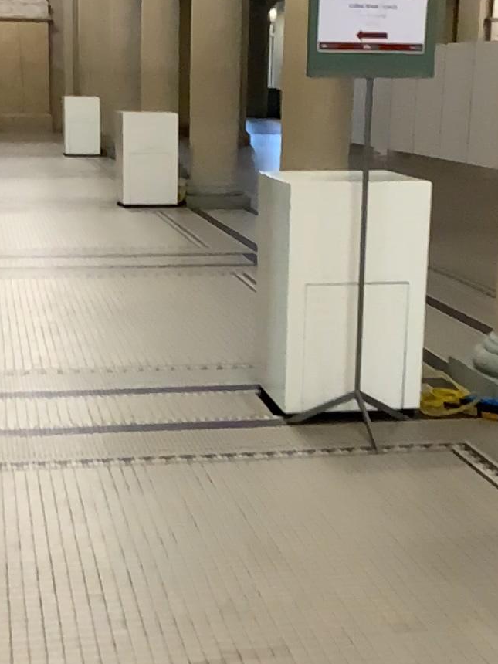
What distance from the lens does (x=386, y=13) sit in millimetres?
4745

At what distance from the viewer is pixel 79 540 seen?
382cm

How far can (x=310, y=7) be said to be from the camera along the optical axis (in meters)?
4.77

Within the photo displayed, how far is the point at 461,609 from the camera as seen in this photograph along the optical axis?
3.39 m

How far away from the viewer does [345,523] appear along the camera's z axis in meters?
4.04

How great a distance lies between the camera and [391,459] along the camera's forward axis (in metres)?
4.75

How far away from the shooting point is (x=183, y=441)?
4.89 m

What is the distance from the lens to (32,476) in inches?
174
